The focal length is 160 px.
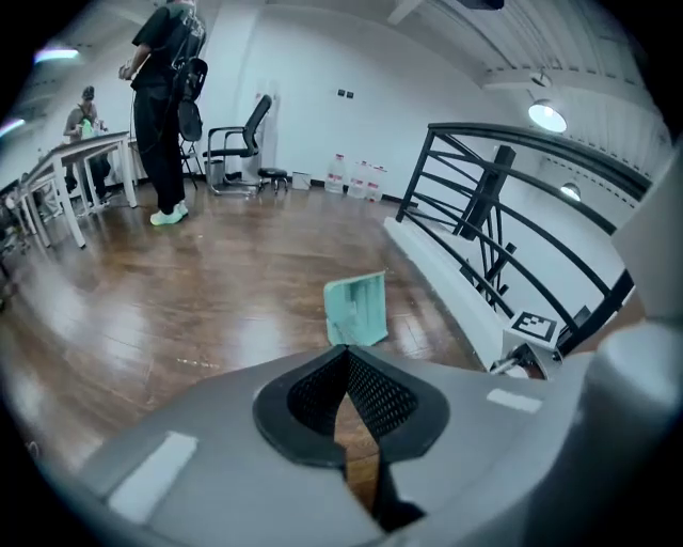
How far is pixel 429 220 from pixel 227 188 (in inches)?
87.64

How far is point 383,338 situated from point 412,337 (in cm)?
12.7

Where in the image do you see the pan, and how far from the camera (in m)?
(354, 311), 0.476 m

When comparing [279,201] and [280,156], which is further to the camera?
[280,156]

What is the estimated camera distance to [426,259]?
0.924 meters

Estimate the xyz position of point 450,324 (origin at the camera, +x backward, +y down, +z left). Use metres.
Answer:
(-0.659, 0.253, -0.517)

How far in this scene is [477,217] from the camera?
1.381 metres

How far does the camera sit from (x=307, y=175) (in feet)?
5.496

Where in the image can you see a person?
[165, 108]

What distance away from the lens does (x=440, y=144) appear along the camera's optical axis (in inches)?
70.44

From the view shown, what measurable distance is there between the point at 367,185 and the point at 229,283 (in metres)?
2.012

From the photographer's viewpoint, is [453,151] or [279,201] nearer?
[279,201]

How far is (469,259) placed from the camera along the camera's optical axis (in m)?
1.925

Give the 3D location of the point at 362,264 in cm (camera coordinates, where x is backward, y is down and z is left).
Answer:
(-85.3, -3.5, -11.0)

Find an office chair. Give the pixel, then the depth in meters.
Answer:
[240, 151], 1.050 meters

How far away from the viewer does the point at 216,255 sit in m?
0.639

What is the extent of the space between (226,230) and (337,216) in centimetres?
83.4

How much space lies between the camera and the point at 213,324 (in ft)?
1.381

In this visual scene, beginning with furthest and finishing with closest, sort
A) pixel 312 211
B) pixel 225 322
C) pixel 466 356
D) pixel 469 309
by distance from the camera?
pixel 312 211
pixel 469 309
pixel 466 356
pixel 225 322

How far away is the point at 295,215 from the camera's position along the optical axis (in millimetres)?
1142

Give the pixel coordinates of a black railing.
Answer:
[502,225]
